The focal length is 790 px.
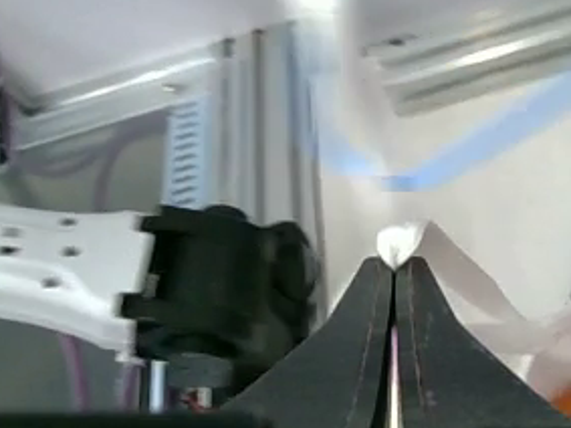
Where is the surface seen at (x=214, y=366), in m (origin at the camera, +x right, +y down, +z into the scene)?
(-0.036, 0.081, 0.435)

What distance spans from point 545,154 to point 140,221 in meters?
0.283

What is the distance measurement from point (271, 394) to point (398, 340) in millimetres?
24

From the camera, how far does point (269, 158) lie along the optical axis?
629 mm

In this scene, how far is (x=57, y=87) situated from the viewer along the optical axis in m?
0.766

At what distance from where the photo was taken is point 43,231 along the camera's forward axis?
1.371 ft

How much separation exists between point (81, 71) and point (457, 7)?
1.140 ft

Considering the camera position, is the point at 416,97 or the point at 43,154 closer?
the point at 416,97

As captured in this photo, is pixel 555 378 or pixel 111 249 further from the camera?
pixel 111 249

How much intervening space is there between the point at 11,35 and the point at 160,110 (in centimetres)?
14.2

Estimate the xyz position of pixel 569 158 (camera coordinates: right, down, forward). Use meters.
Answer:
(0.197, -0.038, 0.524)

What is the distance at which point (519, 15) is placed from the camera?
56.1 centimetres

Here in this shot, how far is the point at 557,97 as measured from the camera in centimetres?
55.3

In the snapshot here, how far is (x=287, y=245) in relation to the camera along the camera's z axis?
21.17 inches

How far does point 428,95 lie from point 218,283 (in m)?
0.251

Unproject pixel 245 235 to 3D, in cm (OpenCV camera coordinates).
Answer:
(-2.1, 1.1, 44.1)

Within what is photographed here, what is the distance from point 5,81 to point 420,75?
0.392 metres

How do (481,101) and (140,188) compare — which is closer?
(481,101)

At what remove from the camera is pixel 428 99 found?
0.587 meters

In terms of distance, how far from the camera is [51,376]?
607mm

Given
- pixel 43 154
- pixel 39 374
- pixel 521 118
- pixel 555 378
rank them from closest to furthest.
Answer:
1. pixel 555 378
2. pixel 521 118
3. pixel 39 374
4. pixel 43 154

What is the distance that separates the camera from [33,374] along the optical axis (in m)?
0.613

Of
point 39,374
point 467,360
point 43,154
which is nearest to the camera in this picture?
point 467,360
